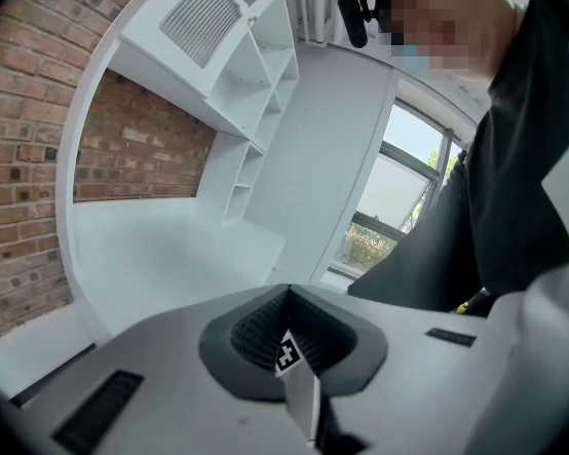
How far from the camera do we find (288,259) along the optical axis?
152.2 cm

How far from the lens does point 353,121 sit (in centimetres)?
115.8

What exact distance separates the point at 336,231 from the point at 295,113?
46.14 inches

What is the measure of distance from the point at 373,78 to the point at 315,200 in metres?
1.429

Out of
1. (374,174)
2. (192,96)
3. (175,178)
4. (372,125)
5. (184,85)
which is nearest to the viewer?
(184,85)

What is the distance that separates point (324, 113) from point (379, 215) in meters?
1.284

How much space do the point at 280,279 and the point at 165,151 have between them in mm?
1414

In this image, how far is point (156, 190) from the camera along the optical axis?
0.656 m

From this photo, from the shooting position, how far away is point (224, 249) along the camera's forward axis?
2.213ft

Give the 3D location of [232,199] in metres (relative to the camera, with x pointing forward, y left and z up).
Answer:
(1.075, 0.375, 0.197)

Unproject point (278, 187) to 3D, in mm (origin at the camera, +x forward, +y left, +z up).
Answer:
(1388, 53, 368)

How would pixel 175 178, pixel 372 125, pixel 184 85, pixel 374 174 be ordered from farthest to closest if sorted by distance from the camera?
pixel 374 174 > pixel 372 125 > pixel 175 178 > pixel 184 85

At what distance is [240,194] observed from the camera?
107.4cm

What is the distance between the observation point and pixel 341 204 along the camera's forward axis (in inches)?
52.61

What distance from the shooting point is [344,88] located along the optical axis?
108.7 cm

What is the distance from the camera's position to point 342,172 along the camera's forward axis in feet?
4.186

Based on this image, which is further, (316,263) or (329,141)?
(316,263)

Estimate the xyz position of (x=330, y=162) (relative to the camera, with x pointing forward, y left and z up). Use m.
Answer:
(1.273, -0.409, 0.574)

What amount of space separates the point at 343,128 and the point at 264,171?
83.4cm

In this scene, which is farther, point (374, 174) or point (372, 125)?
point (374, 174)

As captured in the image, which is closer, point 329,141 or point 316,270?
point 329,141

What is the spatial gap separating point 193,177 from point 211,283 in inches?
29.06

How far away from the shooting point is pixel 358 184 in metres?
1.278
